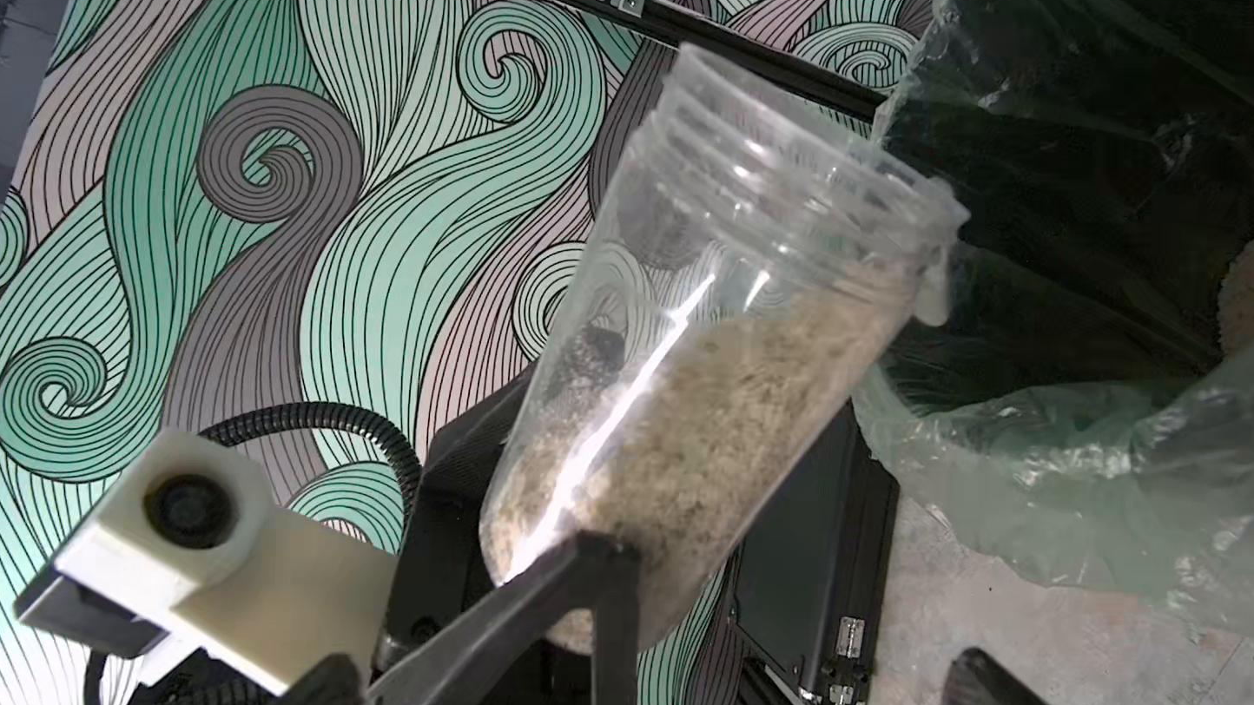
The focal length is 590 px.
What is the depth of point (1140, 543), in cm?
15.1
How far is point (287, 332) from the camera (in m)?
0.670
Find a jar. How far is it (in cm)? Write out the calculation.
Position in the image: (771, 240)
Edge pixels: (620, 538), (837, 125)
Apparent size = √((837 - 620)² + (538 - 125)²) = 467 px
Real size ≈ 8.4 cm
Distance = focal length · real size / apparent size = 590 · 8.4 / 467 = 10.6 cm
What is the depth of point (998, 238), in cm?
25.8
